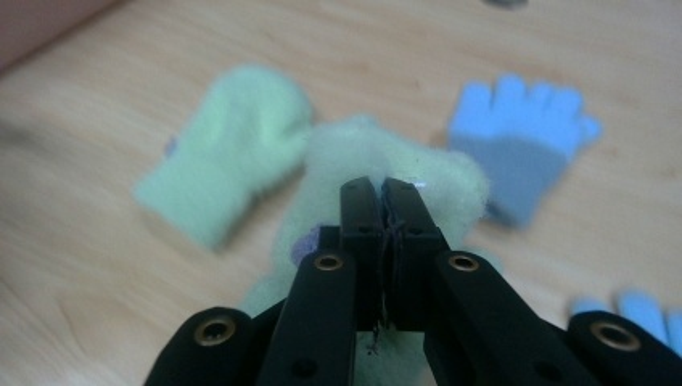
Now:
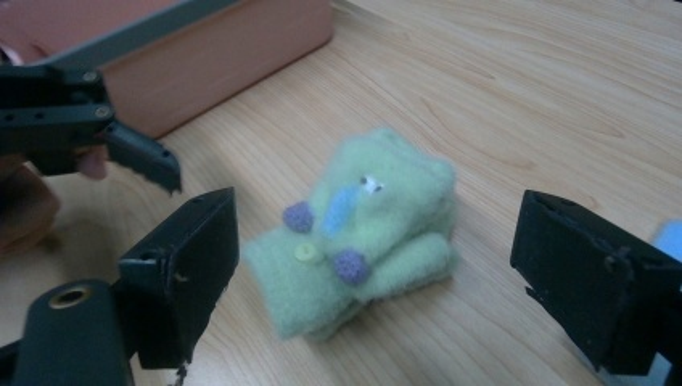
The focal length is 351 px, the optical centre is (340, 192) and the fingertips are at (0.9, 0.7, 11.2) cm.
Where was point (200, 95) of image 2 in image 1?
out of view
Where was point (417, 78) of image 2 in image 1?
[250, 12]
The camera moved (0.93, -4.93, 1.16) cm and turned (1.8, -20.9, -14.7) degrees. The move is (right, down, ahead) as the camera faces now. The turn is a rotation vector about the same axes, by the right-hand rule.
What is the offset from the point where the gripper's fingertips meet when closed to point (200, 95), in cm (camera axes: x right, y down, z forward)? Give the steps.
In image 1: out of view, so can't triangulate
Depth by eye ≈ 28.6 cm
Right of the camera = (x - centre x) * depth / focal length = (200 - 340) * 28.6 / 351 = -11.4 cm
Down from the camera = (y - centre y) * depth / focal length = (95 - 192) * 28.6 / 351 = -7.9 cm
From the fingertips = (right, down, depth) - fingertips = (-11.4, -7.9, 28.6) - (0.9, 0.7, 11.2) = (-12.3, -8.6, 17.4) cm
If I closed now, would that point be between the fingertips? no
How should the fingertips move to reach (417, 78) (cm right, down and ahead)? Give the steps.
In image 1: (250, 12)
Lens distortion: small
Corrected for the turn = (250, 12) rotated by (-1.8, 20.9, 14.7) degrees = (425, 26)
Disparity in y = 26 - 78 = -52 px
Pixels from centre = 26 - 192 = -166 px
Depth = (focal length * move down - pixels from centre * move ahead) / disparity = (351 * (-4.93) - (-166) * 1.16) / (-52) = (-1730.43 - (-192.56)) / (-52) = -1537.87 / (-52) = 29.6 cm
Right of the camera = (x - centre x) * depth / focal length = (417 - 340) * 29.6 / 351 = 6.5 cm
Down from the camera = (y - centre y) * depth / focal length = (78 - 192) * 29.6 / 351 = -9.6 cm
From the fingertips = (right, down, depth) - fingertips = (6.5, -9.6, 29.6) - (0.9, 0.7, 11.2) = (5.6, -10.3, 18.4) cm
If I closed now, would that point be between the fingertips? no
